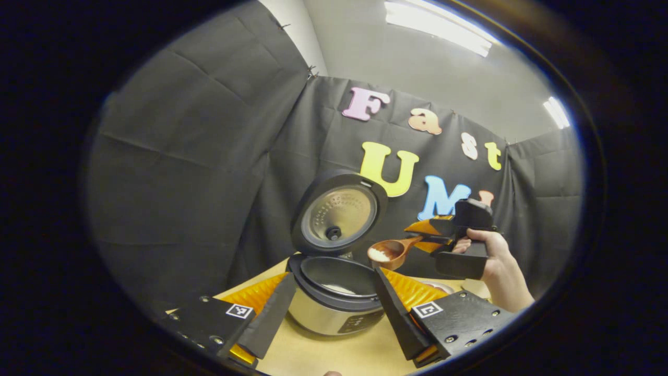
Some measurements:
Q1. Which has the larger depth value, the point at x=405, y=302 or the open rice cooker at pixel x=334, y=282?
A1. The open rice cooker at pixel x=334, y=282 is the farther one.

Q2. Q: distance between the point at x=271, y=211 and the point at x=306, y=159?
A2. Close to 39.1 cm.

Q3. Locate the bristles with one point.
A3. I can't see the bristles here.

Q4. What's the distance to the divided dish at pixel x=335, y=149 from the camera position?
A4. I can't see the divided dish here.

